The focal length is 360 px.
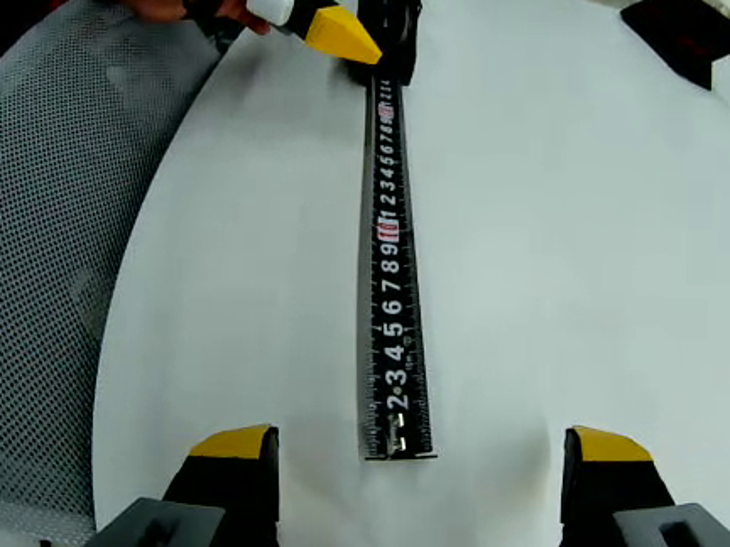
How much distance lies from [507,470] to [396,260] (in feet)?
0.334

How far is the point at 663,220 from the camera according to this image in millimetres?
171

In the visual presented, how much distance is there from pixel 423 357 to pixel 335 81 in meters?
0.223

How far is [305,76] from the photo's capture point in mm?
261

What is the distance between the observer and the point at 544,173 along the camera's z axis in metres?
0.193

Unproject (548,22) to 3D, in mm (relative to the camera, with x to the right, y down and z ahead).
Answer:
(217, -316, 322)

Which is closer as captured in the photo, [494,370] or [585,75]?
[494,370]

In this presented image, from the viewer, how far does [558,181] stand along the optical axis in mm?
190

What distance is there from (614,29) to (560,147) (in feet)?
1.236

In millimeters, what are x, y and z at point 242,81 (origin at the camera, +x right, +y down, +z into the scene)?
(-113, -163, 268)

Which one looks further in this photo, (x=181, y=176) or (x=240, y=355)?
(x=181, y=176)

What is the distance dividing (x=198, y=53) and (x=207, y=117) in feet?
0.412

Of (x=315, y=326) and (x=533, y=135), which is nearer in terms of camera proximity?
(x=315, y=326)

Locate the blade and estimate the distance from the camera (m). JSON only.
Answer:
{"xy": [387, 282], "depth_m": 0.150}

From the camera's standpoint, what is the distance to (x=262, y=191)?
0.652ft

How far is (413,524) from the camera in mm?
114

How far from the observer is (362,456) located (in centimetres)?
12.9

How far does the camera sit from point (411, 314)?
143 millimetres
